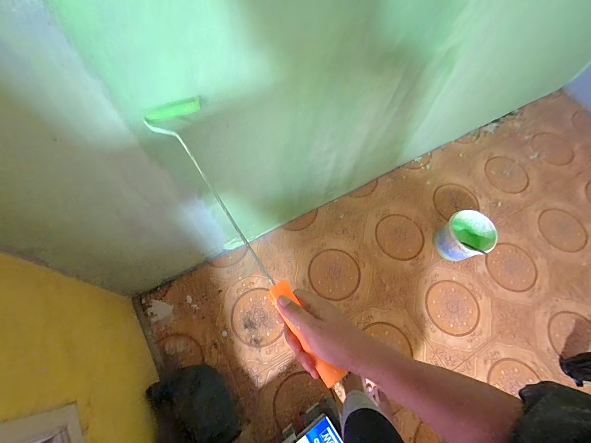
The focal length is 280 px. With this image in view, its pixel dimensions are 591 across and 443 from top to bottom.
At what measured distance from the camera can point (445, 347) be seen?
1.246 meters

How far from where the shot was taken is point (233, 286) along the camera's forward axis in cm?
131.9

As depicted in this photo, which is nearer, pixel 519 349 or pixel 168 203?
pixel 168 203

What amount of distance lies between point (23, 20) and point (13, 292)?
22.07 inches

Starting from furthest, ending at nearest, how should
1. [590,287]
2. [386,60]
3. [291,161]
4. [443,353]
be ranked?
[590,287]
[443,353]
[291,161]
[386,60]

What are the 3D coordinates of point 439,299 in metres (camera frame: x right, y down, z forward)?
(0.675, 0.365, 1.322)

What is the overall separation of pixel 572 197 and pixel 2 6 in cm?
231.2

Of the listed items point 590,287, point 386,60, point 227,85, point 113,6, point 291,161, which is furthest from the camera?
point 590,287

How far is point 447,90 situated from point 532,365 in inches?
49.29

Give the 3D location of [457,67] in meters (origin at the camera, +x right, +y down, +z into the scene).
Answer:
(0.660, -0.625, 1.149)

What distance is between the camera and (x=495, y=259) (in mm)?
1413

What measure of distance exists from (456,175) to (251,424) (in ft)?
5.268

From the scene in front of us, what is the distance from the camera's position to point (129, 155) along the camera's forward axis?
636 millimetres

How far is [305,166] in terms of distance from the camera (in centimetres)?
109.8

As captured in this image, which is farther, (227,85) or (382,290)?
(382,290)

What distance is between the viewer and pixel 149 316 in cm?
125.9

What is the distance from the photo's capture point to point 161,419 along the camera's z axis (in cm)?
94.8

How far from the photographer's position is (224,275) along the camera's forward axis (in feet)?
4.412

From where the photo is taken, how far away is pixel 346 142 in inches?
44.00

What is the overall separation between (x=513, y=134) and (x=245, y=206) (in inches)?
70.52

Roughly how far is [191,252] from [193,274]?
0.587 feet

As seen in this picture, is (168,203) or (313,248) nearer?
(168,203)

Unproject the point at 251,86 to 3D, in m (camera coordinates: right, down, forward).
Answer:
(-0.100, -0.308, 0.645)
